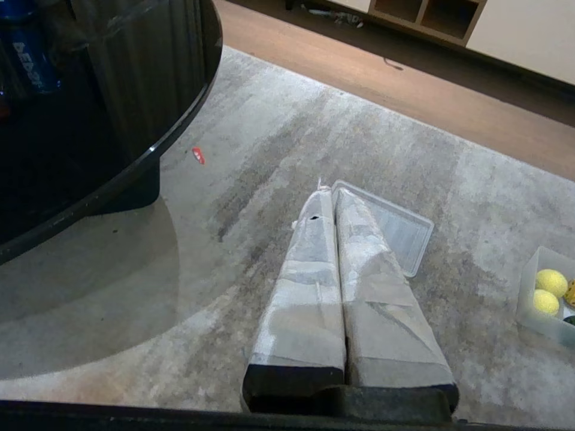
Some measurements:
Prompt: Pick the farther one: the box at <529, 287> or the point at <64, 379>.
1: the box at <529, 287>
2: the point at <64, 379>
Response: 1

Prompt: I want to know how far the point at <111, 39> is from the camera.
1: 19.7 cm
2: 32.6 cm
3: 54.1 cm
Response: 3

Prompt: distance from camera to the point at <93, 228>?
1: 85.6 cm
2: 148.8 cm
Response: 1

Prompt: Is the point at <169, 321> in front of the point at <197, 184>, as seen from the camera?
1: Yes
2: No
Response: 1

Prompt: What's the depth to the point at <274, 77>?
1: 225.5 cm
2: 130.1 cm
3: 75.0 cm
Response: 2

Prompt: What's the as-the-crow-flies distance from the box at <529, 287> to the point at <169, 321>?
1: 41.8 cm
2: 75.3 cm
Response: 2

